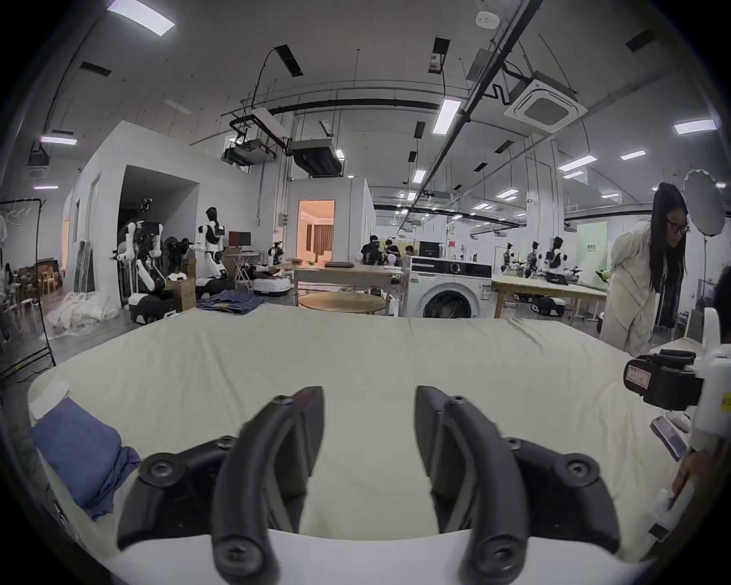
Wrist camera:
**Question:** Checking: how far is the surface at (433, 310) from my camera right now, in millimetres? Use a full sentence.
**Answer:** The range from the camera to the surface at (433, 310) is 1426 mm.

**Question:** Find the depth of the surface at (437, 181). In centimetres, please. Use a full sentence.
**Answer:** From where the picture was taken, the surface at (437, 181) is about 804 cm away.

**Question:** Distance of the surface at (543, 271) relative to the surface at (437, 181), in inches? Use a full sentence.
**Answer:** The surface at (543, 271) lies at a distance from the surface at (437, 181) of about 242 in.

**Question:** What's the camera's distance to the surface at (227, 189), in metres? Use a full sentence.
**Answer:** Measured from the camera, the surface at (227, 189) is 4.34 m away.

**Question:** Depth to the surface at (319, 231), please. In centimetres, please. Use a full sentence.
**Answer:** The surface at (319, 231) has a depth from the camera of 684 cm.

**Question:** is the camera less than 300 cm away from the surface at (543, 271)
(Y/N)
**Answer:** N

